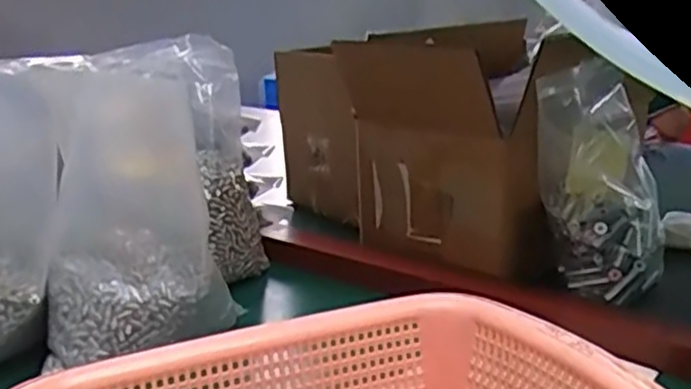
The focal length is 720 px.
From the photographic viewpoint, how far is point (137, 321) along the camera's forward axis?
484 millimetres

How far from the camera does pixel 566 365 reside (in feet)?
1.250

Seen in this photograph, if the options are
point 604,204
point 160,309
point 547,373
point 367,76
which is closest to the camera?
point 547,373

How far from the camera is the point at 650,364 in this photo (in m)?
0.512

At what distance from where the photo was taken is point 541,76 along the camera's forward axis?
561 mm

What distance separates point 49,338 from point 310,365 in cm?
19.8

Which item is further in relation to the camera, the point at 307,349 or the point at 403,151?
the point at 403,151

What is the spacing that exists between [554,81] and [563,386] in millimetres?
271

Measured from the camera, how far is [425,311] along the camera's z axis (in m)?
0.452

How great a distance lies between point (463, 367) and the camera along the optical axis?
0.456 meters

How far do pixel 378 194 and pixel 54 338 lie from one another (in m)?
0.321

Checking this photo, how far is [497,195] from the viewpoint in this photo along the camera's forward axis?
0.607m

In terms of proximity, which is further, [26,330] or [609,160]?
[609,160]

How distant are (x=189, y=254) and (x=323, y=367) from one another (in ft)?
0.473

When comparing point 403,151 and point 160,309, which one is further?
point 403,151

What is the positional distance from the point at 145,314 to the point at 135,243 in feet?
0.287

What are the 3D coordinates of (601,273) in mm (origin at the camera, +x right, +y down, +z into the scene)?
(212, 66, 600)

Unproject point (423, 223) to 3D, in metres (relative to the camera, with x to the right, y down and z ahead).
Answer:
(0.072, 0.027, 0.666)

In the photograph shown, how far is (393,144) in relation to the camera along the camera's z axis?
0.667m

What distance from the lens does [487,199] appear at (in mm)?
614

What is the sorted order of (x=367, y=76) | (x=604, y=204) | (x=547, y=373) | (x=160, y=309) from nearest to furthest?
(x=547, y=373), (x=160, y=309), (x=604, y=204), (x=367, y=76)

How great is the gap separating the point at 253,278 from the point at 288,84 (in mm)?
289

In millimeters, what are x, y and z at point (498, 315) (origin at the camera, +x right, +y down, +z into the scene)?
(91, 71, 428)
